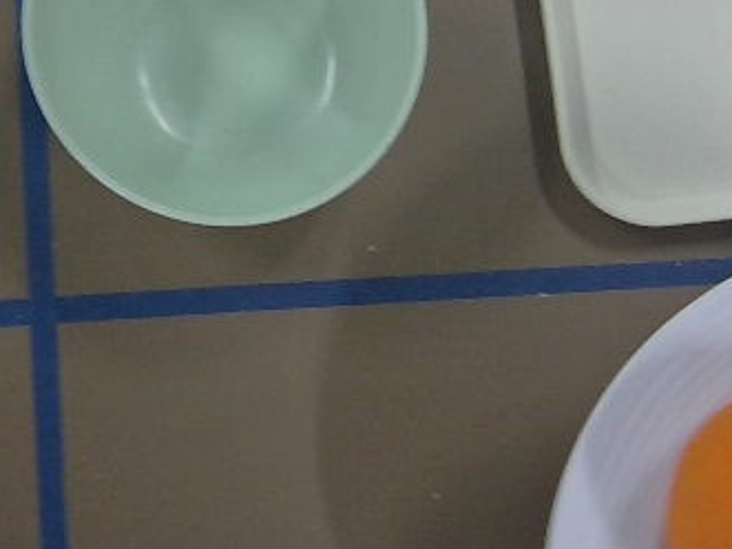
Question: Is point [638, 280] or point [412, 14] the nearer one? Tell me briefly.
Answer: Point [412, 14], by the look of it.

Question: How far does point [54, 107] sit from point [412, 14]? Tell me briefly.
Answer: 12.5 cm

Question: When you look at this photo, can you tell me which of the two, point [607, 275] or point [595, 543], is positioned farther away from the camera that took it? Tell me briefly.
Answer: point [607, 275]

